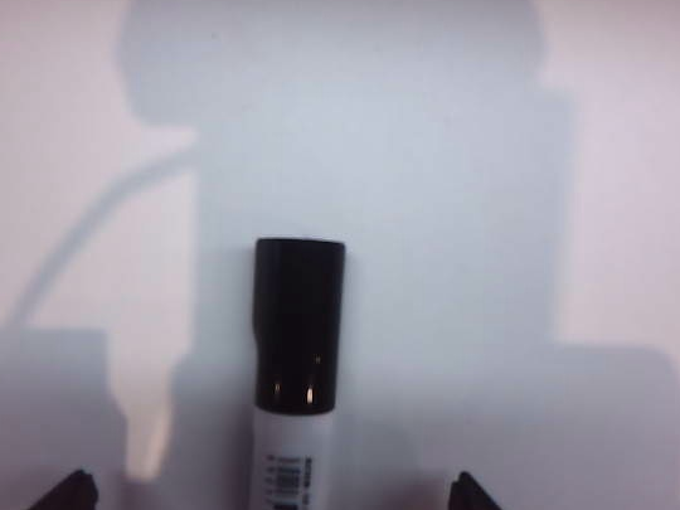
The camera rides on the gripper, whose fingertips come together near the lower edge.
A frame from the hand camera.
**Question:** I need the offset from my fingertips to the black cap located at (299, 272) along my own left/right, up/down and forward/back axes. (Unit: centimeters)
**Answer:** right by 0.3 cm; up by 2.9 cm; forward by 2.4 cm

